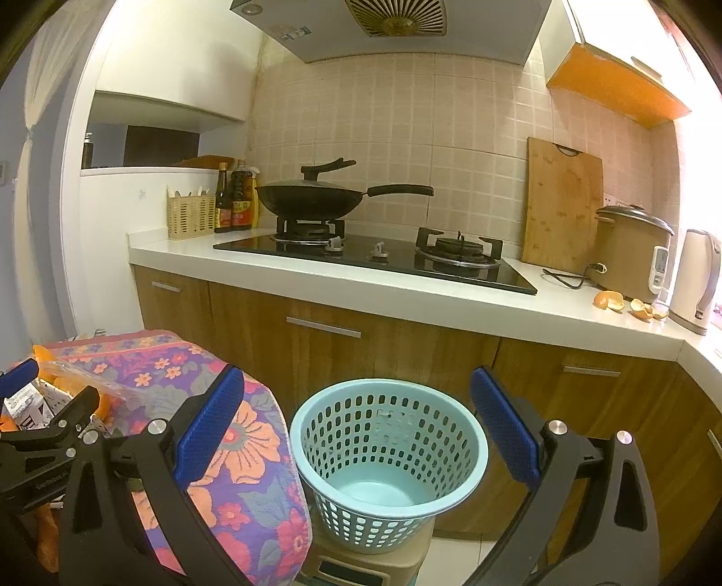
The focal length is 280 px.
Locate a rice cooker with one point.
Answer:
[632, 253]

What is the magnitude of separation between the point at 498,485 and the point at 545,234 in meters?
0.755

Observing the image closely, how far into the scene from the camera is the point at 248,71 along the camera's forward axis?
2.892 feet

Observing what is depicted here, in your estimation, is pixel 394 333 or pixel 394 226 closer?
pixel 394 333

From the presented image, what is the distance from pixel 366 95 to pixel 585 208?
2.917 feet

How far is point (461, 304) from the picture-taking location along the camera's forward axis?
38.6cm

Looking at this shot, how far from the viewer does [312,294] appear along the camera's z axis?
1.510 ft

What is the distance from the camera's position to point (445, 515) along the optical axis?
553mm

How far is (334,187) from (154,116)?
875 millimetres

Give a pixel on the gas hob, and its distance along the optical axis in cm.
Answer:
[375,257], 56.3 cm

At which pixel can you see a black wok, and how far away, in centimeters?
(312, 199), 65.5 centimeters

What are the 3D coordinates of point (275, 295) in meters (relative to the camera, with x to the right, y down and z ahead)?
(-0.156, 0.005, 0.502)

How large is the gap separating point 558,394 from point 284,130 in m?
1.247

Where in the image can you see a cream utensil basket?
[191,217]

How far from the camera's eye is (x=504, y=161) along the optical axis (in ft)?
2.573

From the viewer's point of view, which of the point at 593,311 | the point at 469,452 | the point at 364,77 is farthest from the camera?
the point at 364,77

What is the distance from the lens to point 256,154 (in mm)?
1053

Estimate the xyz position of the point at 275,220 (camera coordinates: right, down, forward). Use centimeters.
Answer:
(-35.5, -30.7, 110.2)

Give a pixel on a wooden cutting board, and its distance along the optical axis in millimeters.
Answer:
[562,203], 714 millimeters

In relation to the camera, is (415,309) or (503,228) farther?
(503,228)

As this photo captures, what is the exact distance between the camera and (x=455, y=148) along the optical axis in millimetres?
826

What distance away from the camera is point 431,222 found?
93.0 cm
